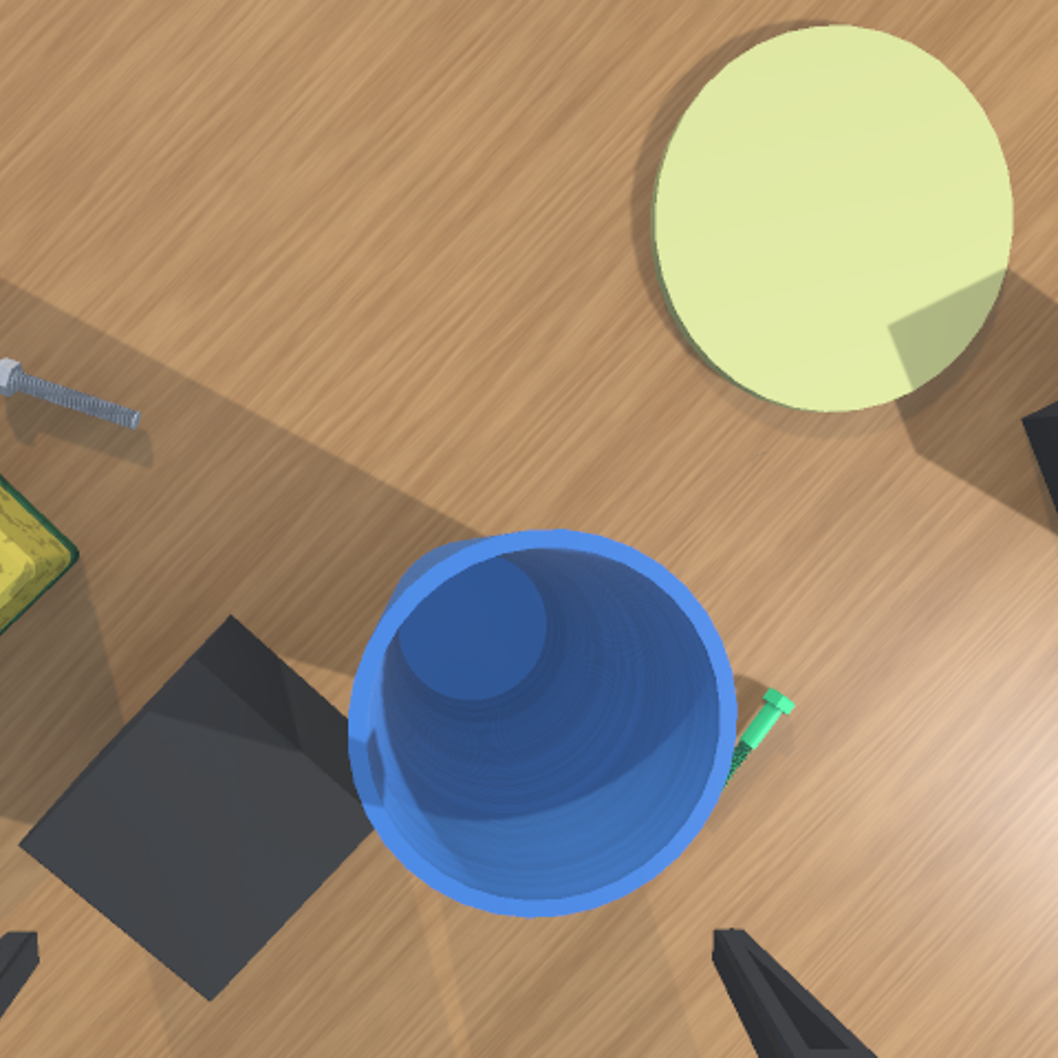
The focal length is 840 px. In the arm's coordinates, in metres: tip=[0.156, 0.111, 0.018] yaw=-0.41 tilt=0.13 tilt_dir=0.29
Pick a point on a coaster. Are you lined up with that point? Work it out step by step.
Coaster: at (832, 219)
Going straight down, the gripper lands at: (365, 727)
Gap right in the picture ≈ 0.126 m
Gap up in the picture ≈ 0.136 m
Picture right, in the arm's axes = (cos(yaw), sin(yaw)) = (cos(-0.41), sin(-0.41)) = (0.917, -0.399)
Picture up, in the arm's axes = (-sin(yaw), cos(yaw)) = (0.399, 0.917)
Move = gap right · picture right + gap up · picture up = 0.126 · (0.917, -0.399) + 0.136 · (0.399, 0.917) = (0.170, 0.074) m
Goal = tip + move = (0.156, 0.111) + (0.170, 0.074) = (0.326, 0.185) m
Length of the move = √(0.170² + 0.074²) = 0.185 m
Lined up (within 0.02 m)? 0.185 ≥ 0.02, so no
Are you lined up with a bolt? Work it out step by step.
Bolt: at (759, 728)
Going straight down, the gripper lands at: (365, 727)
Gap right in the picture ≈ 0.109 m
Gap up in the picture ≈ -0.002 m
Picture right, in the arm's axes = (cos(yaw), sin(yaw)) = (cos(-0.41), sin(-0.41)) = (0.917, -0.399)
Picture up, in the arm's axes = (-sin(yaw), cos(yaw)) = (0.399, 0.917)
Move = gap right · picture right + gap up · picture up = 0.109 · (0.917, -0.399) + (-0.002) · (0.399, 0.917) = (0.099, -0.045) m
Goal = tip + move = (0.156, 0.111) + (0.099, -0.045) = (0.255, 0.066) m
Length of the move = √(0.099² + (-0.045)²) = 0.109 m
Lined up (within 0.02 m)? 0.109 ≥ 0.02, so no
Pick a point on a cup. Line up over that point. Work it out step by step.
Cup: at (541, 721)
Going straight down, the gripper lands at: (365, 727)
Gap right in the picture ≈ 0.042 m
Gap up in the picture ≈ 0.008 m
Picture right, in the arm's axes = (cos(yaw), sin(yaw)) = (cos(-0.41), sin(-0.41)) = (0.917, -0.399)
Picture up, in the arm's axes = (-sin(yaw), cos(yaw)) = (0.399, 0.917)
Move = gap right · picture right + gap up · picture up = 0.042 · (0.917, -0.399) + 0.008 · (0.399, 0.917) = (0.042, -0.009) m
Goal = tip + move = (0.156, 0.111) + (0.042, -0.009) = (0.198, 0.102) m
Length of the move = √(0.042² + (-0.009)²) = 0.043 m
Lined up to begin with (within 0.02 m)? 0.043 ≥ 0.02, so no
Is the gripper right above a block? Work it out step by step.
Block: at (210, 812)
Going straight down, the gripper lands at: (365, 727)
Gap right in the picture ≈ -0.033 m
Gap up in the picture ≈ 0.000 m
Picture right, in the arm's axes = (cos(yaw), sin(yaw)) = (cos(-0.41), sin(-0.41)) = (0.917, -0.399)
Picture up, in the arm's axes = (-sin(yaw), cos(yaw)) = (0.399, 0.917)
Move = gap right · picture right + gap up · picture up = -0.033 · (0.917, -0.399) + 0.000 · (0.399, 0.917) = (-0.030, 0.013) m
Goal = tip + move = (0.156, 0.111) + (-0.030, 0.013) = (0.126, 0.124) m
Length of the move = √((-0.030)² + 0.013²) = 0.033 m
Lined up (within 0.02 m)? 0.033 ≥ 0.02, so no
